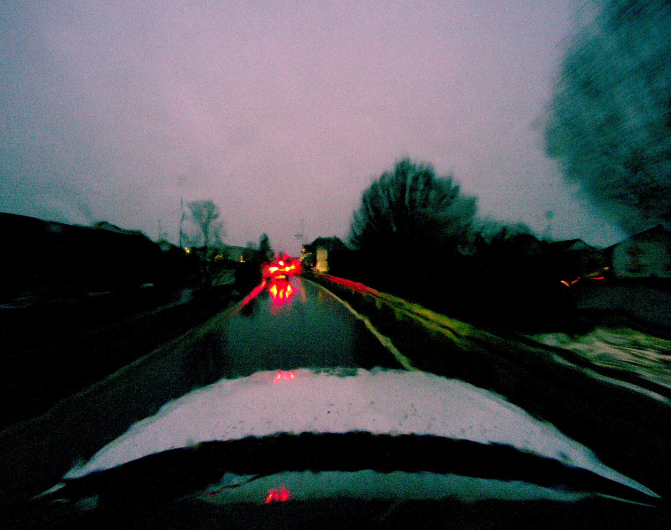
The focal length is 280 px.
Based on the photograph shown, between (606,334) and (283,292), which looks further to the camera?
(283,292)

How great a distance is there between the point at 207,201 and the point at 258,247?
16.2 m

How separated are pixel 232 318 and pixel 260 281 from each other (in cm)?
1410

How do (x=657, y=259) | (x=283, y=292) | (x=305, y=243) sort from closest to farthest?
(x=657, y=259) < (x=283, y=292) < (x=305, y=243)

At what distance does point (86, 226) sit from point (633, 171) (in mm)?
20768

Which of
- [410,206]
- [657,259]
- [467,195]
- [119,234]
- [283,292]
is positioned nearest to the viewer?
[657,259]

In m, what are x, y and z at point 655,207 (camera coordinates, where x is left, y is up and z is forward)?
(-4.35, 0.77, 3.84)

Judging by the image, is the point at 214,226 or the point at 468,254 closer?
the point at 214,226

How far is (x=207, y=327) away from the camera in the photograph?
644cm

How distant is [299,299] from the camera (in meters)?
42.3

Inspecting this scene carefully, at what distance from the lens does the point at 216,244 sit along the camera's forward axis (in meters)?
10.1

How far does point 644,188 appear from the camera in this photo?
370cm

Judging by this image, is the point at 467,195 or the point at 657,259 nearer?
the point at 657,259

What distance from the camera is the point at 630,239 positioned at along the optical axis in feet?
12.7

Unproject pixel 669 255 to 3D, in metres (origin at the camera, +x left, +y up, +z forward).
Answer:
(-4.83, 0.14, 4.11)

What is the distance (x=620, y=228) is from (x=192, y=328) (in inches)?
305

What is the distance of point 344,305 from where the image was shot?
10.5 m

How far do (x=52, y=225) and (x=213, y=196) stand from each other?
9.32 m

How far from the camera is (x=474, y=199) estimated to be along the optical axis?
13.1m

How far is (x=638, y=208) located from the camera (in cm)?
383

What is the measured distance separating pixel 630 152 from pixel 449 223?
946 centimetres

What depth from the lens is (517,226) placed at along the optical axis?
21.1m

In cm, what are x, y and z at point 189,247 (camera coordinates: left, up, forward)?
(483, 55, 911)
